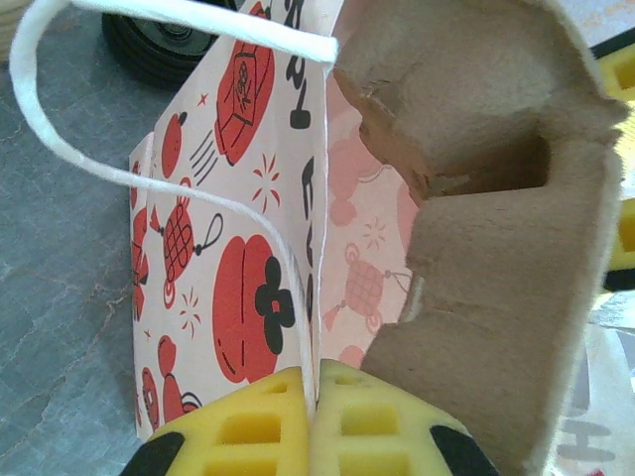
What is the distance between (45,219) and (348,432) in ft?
0.93

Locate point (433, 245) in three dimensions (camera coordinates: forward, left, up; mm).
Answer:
(107, -33, -2)

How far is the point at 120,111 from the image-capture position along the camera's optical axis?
31.3cm

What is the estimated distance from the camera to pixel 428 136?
0.12 meters

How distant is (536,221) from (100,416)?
0.970 ft

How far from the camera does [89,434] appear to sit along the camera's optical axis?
0.26 meters

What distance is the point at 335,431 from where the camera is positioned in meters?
0.06

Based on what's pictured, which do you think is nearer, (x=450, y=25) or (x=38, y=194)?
(x=450, y=25)

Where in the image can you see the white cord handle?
(47, 130)

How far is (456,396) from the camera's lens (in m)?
0.09

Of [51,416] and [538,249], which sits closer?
[538,249]

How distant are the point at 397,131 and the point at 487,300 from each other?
62 mm

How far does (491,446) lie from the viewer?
0.256ft

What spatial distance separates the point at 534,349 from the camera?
0.08 meters

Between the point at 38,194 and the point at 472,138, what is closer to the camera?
the point at 472,138

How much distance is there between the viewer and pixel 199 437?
0.06 m

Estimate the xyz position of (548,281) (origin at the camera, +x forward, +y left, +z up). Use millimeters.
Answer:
(81, -49, -9)
